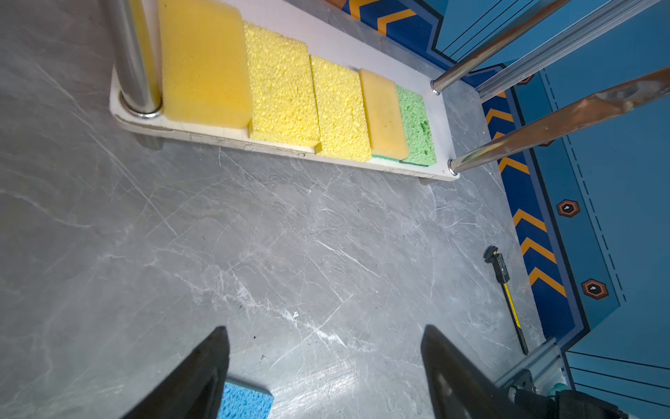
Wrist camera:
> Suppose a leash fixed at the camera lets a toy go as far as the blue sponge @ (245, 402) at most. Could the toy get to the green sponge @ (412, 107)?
no
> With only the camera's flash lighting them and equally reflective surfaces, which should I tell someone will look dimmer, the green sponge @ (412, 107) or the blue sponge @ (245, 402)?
the green sponge
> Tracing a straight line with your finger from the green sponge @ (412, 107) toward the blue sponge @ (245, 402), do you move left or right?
left
